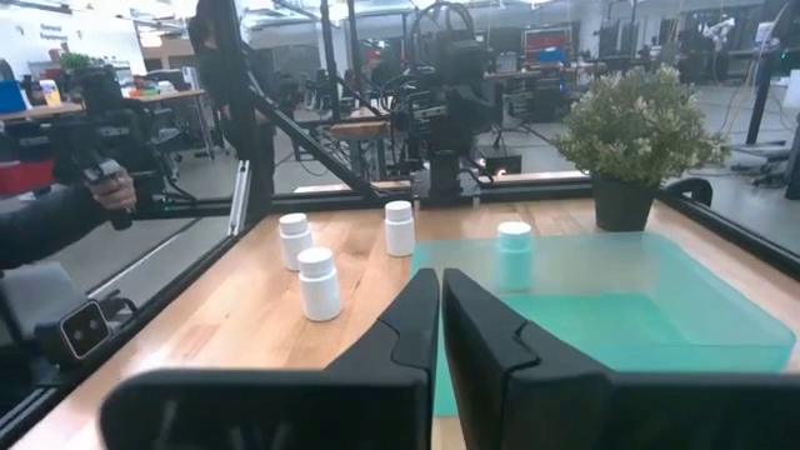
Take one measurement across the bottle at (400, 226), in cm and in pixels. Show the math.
Real span ≈ 7.6 cm
Opposite edges: (400, 201), (400, 256)
Span in pixels = 256 − 201 = 55 px
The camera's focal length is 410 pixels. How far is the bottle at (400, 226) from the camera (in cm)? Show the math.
Distance = focal length × real span ÷ span in pixels = 410 × 7.6 ÷ 55 = 56.7 cm
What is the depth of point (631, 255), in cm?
41.9
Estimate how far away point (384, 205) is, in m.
0.771
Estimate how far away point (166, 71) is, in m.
4.160
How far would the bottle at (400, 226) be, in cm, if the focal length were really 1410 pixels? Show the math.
Distance = focal length × real span ÷ span in pixels = 1410 × 7.6 ÷ 55 = 194.8 cm
